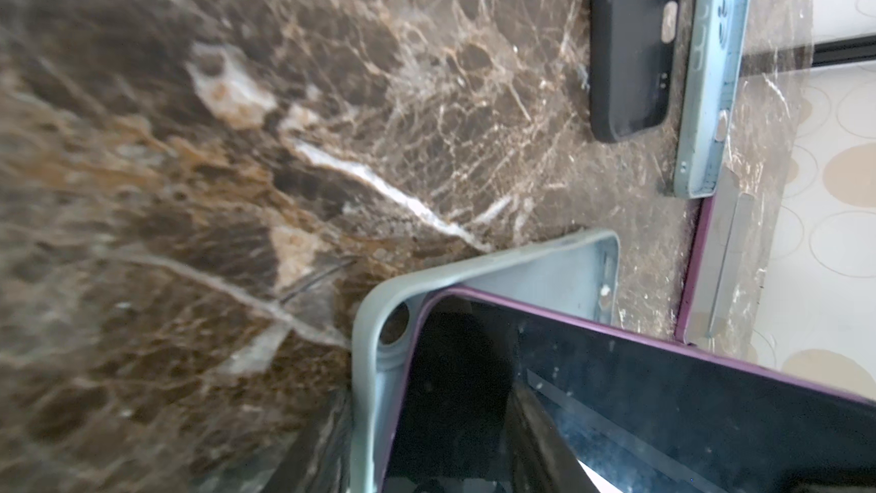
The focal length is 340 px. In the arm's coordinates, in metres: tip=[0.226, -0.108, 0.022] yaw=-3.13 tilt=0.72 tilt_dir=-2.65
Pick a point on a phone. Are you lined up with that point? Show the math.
Phone: at (701, 432)
Where the gripper would land if lowered straight down: (402, 390)
Gap right in the picture ≈ 0.066 m
Gap up in the picture ≈ -0.010 m
Picture right, in the arm's axes = (cos(yaw), sin(yaw)) = (cos(-3.13), sin(-3.13)) = (-1.000, -0.012)
Picture up, in the arm's axes = (-sin(yaw), cos(yaw)) = (0.012, -1.000)
Move = gap right * picture right + gap up * picture up = 0.066 * (-1.000, -0.012) + (-0.010) * (0.012, -1.000) = (-0.066, 0.009) m
Goal = tip + move = (0.226, -0.108) + (-0.066, 0.009) = (0.160, -0.099) m
Length of the move = sqrt((-0.066)^2 + 0.009^2) = 0.067 m
Lined up (within 0.02 m)? 0.067 >= 0.02, so no
